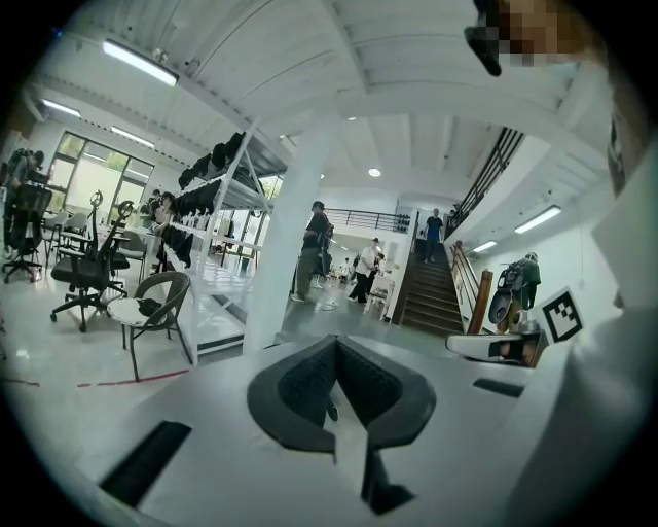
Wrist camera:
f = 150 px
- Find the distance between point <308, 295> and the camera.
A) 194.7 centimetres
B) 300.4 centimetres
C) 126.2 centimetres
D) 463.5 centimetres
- B
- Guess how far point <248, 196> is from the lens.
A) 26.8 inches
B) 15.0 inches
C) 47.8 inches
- C
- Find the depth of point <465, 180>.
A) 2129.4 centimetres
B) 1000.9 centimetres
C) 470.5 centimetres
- C
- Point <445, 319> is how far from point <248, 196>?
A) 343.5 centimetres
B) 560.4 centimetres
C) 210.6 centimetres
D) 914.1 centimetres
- A
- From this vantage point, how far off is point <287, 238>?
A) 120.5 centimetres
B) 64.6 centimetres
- A
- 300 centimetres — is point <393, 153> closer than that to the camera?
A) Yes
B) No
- B
